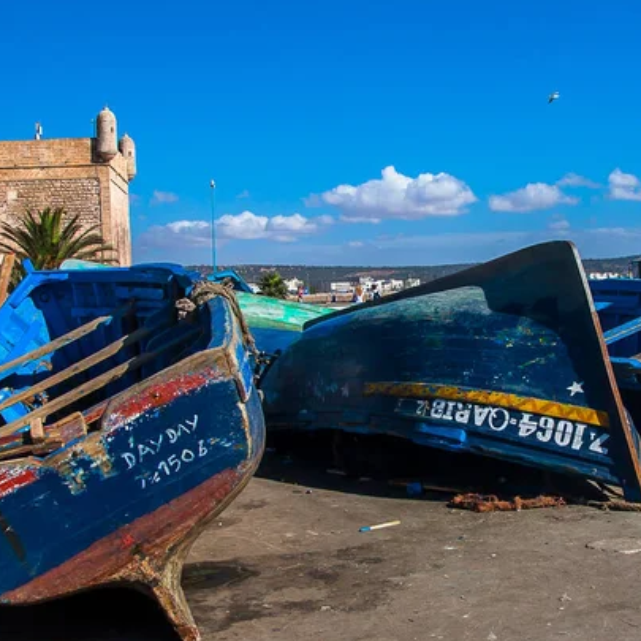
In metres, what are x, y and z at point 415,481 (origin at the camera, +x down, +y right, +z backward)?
(1.42, 0.83, -7.82)

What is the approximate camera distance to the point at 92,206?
1584 inches

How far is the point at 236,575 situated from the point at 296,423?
305cm

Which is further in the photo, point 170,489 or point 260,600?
point 260,600

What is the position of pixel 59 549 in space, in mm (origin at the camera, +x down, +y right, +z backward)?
(1118, -1273, -4254)

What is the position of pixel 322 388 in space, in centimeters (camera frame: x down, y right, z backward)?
(65, 1, -843)

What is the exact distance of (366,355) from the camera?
26.4 ft

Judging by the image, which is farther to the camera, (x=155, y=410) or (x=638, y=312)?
(x=638, y=312)

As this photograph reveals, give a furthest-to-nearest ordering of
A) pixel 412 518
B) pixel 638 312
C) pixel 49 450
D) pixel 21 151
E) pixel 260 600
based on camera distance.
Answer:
pixel 21 151 > pixel 638 312 > pixel 412 518 > pixel 260 600 > pixel 49 450

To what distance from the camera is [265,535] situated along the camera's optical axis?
6.60 metres

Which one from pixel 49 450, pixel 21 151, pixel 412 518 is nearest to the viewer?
pixel 49 450

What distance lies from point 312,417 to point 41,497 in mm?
4472

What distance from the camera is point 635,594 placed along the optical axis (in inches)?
200

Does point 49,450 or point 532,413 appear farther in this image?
point 532,413

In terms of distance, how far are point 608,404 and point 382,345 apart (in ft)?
6.57

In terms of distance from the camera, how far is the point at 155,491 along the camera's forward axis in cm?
437

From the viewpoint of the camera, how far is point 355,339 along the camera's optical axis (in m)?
8.23

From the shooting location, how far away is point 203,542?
6452mm

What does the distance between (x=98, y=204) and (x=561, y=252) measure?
35328 millimetres

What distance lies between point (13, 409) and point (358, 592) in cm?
402

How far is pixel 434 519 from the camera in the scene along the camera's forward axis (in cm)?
686

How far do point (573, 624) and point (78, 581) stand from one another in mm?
2566

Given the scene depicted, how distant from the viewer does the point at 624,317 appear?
1121 cm
